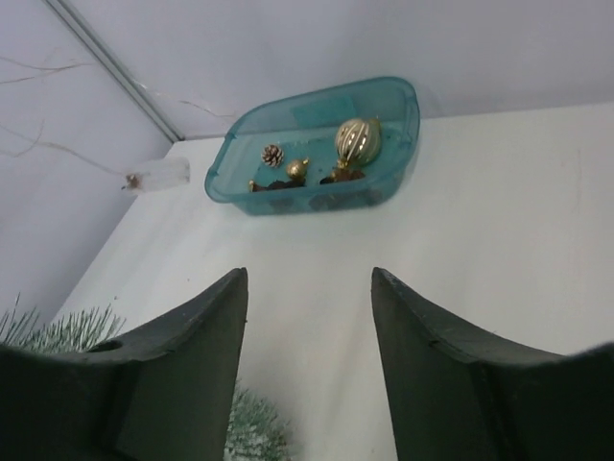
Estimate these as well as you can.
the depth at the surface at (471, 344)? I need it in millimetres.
Depth: 75mm.

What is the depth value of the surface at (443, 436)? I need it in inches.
Approximately 2.9in.

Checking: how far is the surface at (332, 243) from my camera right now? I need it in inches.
Looks like 22.8in.

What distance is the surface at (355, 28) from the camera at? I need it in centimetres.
I'd say 58.1cm.

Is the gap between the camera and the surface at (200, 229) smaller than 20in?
no

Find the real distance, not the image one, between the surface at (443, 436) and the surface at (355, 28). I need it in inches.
Roughly 24.5in.

